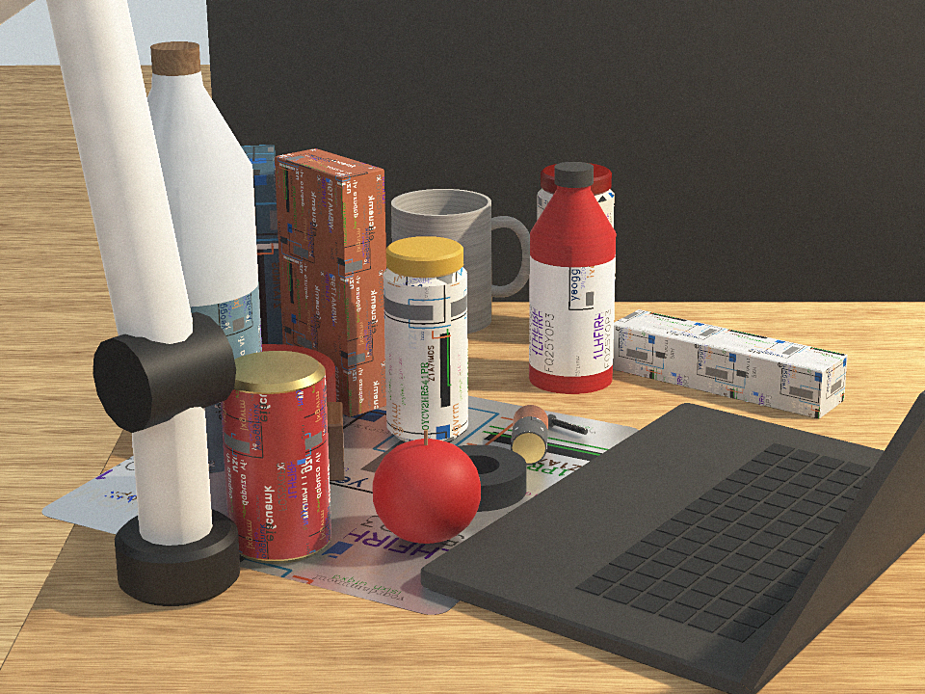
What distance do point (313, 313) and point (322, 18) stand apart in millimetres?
521

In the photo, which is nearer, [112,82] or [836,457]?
[112,82]

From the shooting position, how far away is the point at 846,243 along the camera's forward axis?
1.814 meters

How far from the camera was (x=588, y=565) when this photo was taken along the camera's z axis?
3.486 feet

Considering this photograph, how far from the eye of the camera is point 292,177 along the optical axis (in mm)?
1300

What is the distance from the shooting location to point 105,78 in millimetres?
971

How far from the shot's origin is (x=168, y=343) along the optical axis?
100.2 cm

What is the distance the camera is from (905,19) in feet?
5.681

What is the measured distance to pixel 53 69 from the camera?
5.720 m

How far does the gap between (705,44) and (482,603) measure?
34.53 inches

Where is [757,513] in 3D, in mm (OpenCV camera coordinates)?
(192, 108, 1127)

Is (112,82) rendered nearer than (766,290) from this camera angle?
Yes

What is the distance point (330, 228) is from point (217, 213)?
213 mm

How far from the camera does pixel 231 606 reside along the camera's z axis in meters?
1.042

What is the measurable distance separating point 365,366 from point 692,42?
618 mm

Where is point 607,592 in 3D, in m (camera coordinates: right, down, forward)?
(0.086, 0.146, 1.030)

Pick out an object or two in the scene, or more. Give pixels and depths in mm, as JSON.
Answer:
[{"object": "box", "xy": [334, 268], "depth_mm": 1285}, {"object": "laptop", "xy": [700, 544], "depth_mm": 1088}]

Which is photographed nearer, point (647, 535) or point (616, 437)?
point (647, 535)
